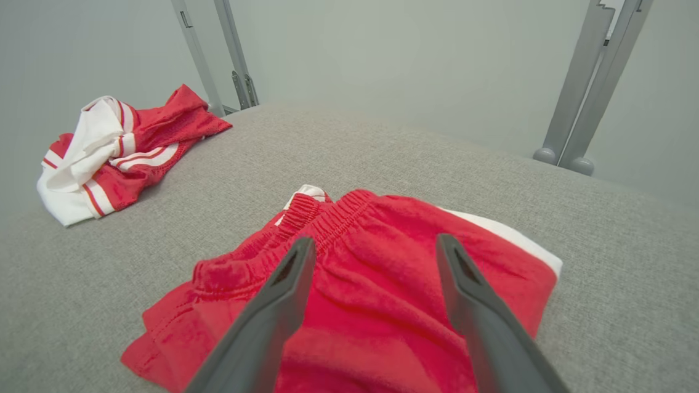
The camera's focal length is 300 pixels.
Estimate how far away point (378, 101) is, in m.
0.75
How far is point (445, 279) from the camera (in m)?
0.10
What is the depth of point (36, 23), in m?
0.51
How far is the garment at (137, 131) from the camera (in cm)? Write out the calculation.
Physical size ≈ 19.9 cm
Endpoints: (44, 204), (191, 90)
Size in pixels = √((191 - 44)² + (204 - 90)²) = 186 px
Depth = focal length × physical size / size in pixels = 300 × 19.9 / 186 = 32.1 cm
